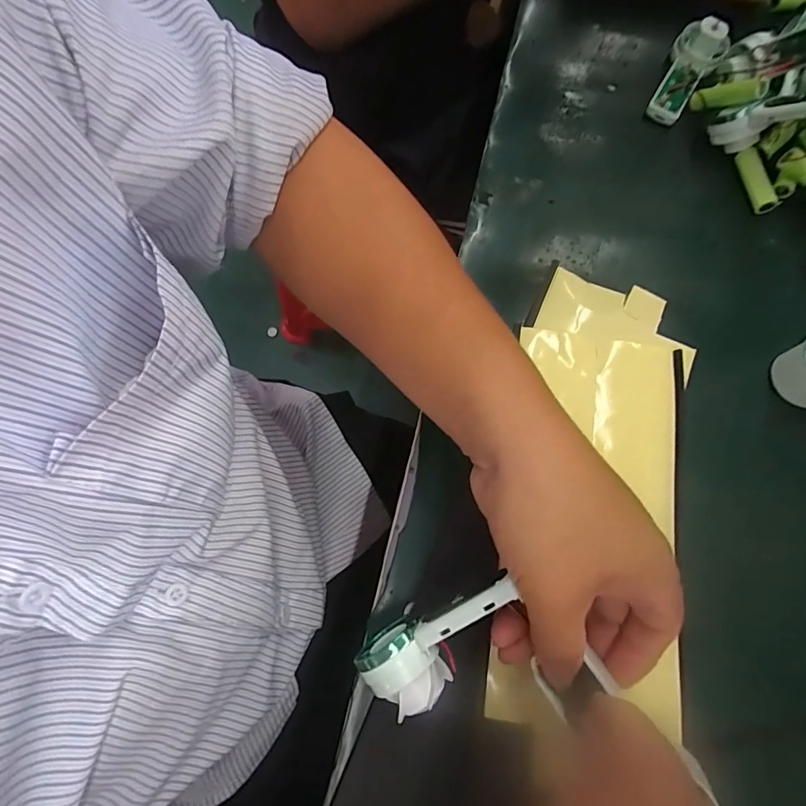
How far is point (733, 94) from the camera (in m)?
0.344
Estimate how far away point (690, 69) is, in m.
0.347
